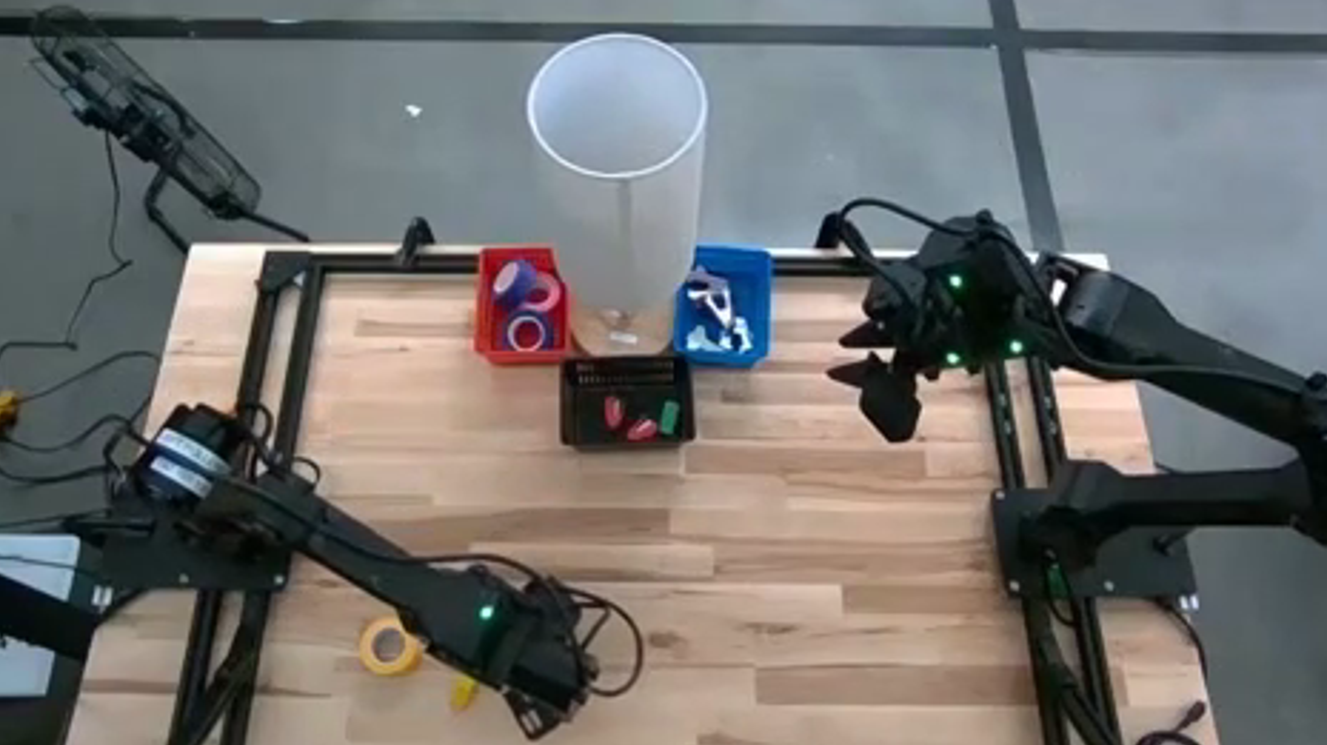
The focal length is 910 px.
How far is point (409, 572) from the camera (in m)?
0.717
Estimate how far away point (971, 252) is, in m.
0.705
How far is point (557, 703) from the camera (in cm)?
78.1
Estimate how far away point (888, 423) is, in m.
0.798
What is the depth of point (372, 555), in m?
0.700
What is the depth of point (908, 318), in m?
0.771
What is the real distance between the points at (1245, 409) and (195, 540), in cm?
93.1
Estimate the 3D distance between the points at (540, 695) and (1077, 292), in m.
0.548
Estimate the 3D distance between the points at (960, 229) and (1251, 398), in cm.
24.3
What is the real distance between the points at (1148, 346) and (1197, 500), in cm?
20.9
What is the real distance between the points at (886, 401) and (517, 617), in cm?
36.9
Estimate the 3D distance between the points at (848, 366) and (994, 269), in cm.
18.6
